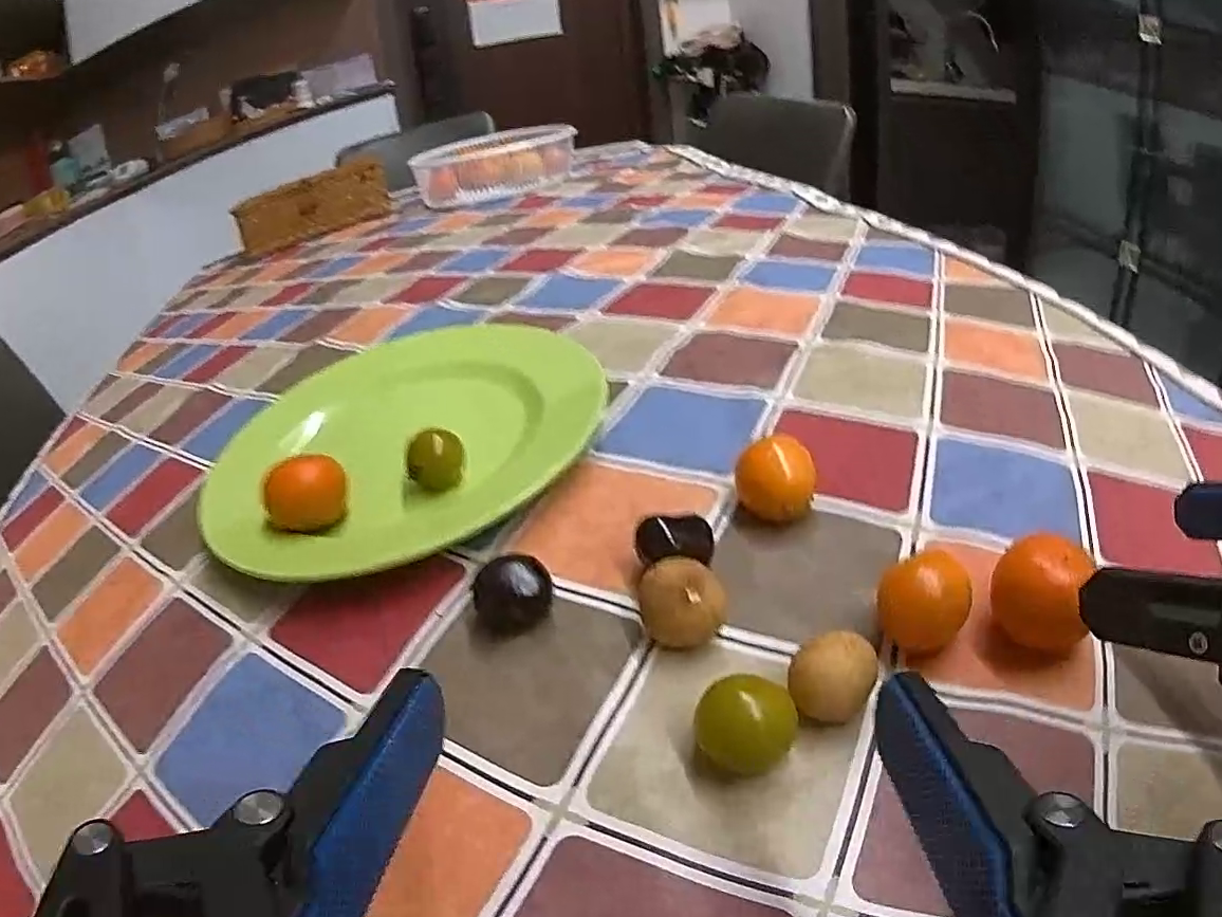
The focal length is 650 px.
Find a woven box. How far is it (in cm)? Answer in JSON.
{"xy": [334, 199], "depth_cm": 83.4}
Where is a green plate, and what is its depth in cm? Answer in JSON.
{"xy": [521, 395], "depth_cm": 33.6}
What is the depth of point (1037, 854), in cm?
6.5
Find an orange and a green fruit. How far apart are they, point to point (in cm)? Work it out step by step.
Orange: pixel (1038, 576), depth ≈ 17.7 cm
Green fruit: pixel (745, 714), depth ≈ 16.4 cm
Gap in the image plane ≈ 10.0 cm
Depth gap = 17.7 - 16.4 = 1.3 cm
Straight-line distance = √(gap in the image plane² + depth gap²) = √(10.0² + 1.3²) = 10.1 cm
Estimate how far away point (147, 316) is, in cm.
139.1
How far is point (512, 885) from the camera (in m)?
0.148
